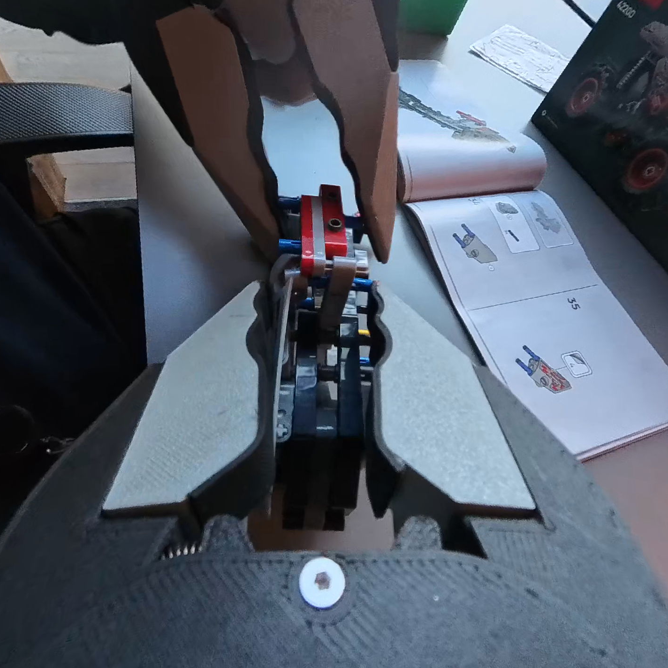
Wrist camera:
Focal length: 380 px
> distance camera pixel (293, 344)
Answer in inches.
Somewhere near 5 in.
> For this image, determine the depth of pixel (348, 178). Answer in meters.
Approximately 0.28 m.
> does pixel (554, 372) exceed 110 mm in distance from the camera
Yes.
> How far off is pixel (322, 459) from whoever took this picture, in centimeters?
12 cm from the camera.
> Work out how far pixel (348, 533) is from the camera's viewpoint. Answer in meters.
0.17 m.
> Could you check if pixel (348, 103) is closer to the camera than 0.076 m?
No.
